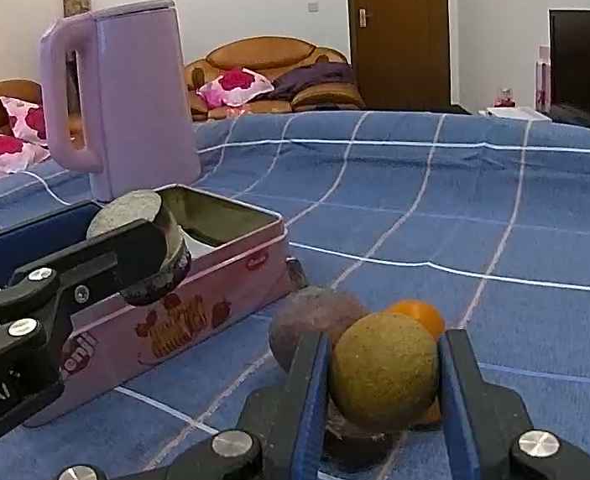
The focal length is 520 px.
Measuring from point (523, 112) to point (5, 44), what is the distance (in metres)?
3.598

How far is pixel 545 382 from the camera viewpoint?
0.720 feet

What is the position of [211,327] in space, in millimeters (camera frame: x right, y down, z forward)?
(-50, 51, 299)

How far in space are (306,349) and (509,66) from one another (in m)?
3.358

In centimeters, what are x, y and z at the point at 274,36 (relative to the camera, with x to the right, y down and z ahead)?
(-20.6, -168.9, 408.8)

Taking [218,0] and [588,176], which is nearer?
[588,176]

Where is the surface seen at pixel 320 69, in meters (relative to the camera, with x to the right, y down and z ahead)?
(0.164, -1.249, 3.646)

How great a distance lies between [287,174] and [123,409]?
35.0cm

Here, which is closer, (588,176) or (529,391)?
(529,391)

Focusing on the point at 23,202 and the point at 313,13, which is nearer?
the point at 23,202

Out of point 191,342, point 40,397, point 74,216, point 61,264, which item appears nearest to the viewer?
point 40,397

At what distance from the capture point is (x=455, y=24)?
4132 millimetres

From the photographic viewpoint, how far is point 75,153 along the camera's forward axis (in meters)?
0.514

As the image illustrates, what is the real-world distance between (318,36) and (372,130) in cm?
407.0

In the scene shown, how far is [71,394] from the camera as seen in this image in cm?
24.3

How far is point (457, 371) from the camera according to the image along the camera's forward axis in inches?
3.87

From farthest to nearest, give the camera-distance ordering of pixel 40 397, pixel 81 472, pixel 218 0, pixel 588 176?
pixel 218 0, pixel 588 176, pixel 40 397, pixel 81 472

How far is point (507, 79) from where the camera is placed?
3.030m

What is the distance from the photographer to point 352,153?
520mm

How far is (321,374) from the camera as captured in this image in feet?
0.355

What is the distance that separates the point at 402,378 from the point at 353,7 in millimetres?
4538

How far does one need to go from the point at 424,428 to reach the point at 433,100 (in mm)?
4574

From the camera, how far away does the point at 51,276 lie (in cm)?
12.9
